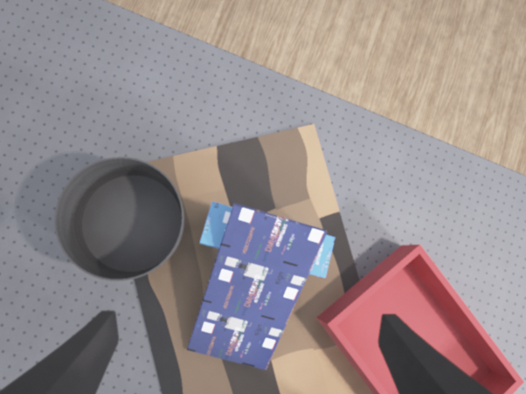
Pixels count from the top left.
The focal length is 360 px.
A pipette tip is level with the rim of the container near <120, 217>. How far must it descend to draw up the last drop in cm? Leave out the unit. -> 5.4
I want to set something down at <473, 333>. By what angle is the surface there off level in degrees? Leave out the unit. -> 90
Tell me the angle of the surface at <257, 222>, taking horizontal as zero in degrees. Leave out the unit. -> 30
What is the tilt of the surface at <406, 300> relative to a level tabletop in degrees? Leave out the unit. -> 0
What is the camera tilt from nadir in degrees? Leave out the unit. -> 13
